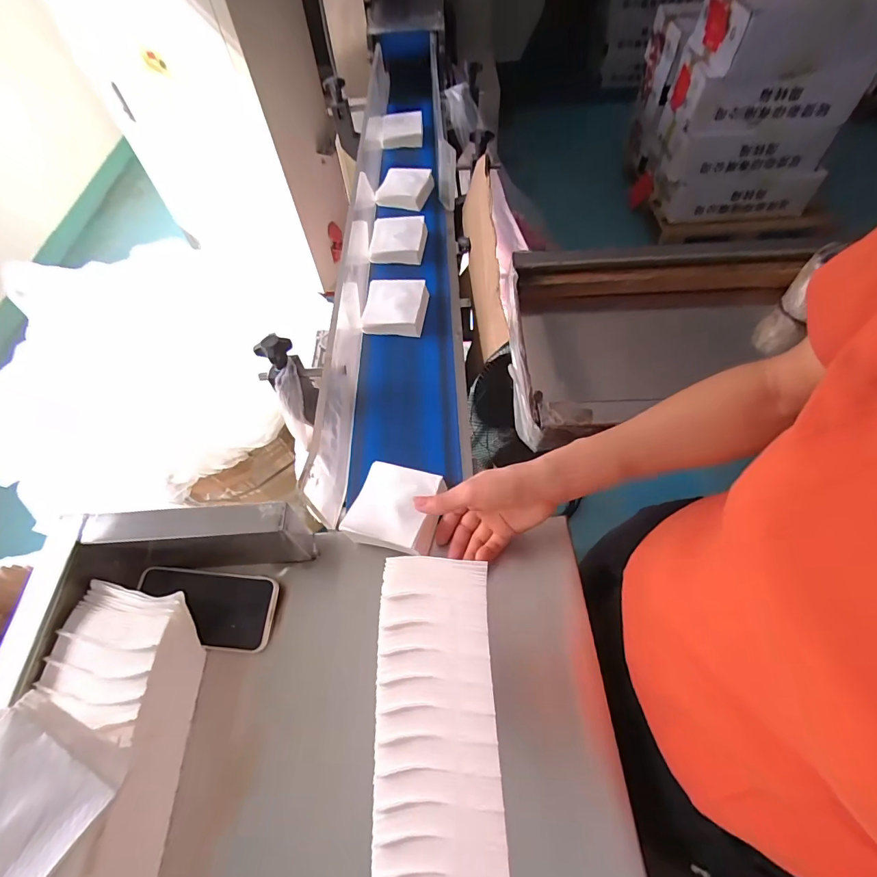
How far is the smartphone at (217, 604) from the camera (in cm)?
45.9
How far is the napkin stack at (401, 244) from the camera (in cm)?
77.4
